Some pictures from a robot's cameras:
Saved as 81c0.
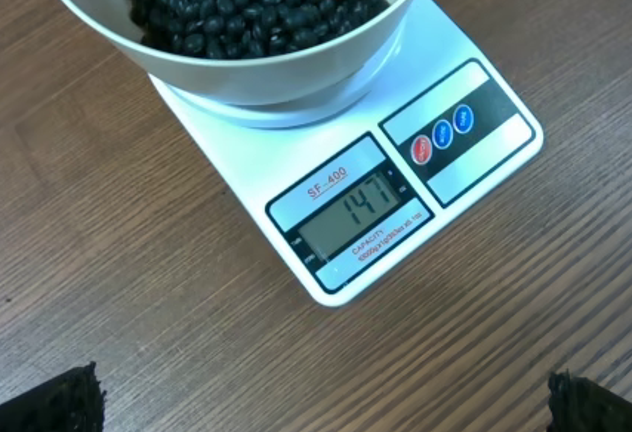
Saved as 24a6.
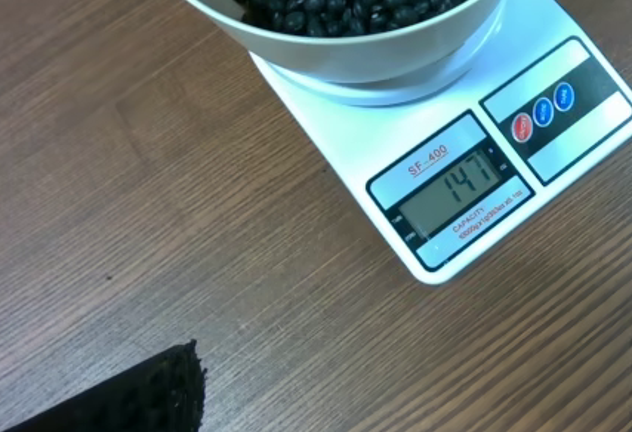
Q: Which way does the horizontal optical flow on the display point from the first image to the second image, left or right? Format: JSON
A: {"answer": "right"}
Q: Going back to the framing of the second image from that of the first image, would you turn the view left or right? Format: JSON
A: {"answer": "left"}
